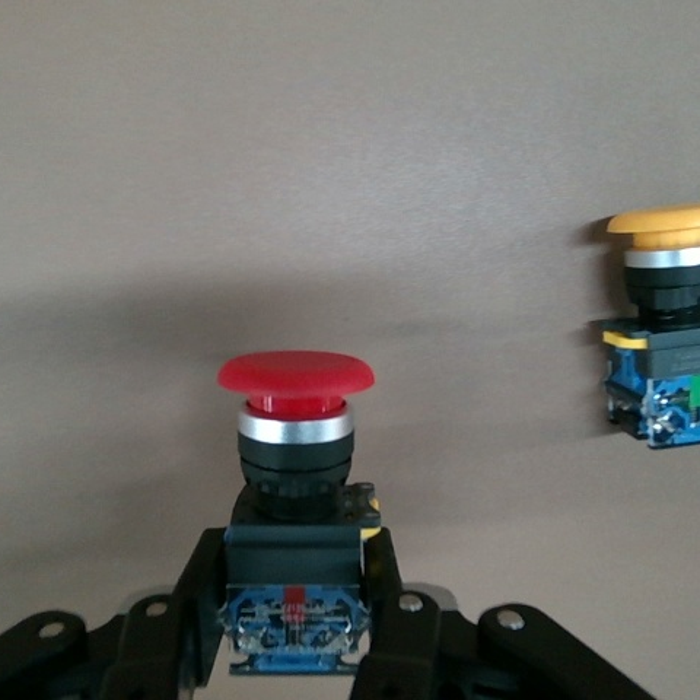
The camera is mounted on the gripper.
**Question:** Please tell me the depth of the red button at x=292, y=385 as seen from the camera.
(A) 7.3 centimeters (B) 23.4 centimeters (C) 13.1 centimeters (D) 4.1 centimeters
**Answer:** (C) 13.1 centimeters

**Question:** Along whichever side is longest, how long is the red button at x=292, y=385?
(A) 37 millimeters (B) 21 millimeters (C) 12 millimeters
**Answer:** (A) 37 millimeters

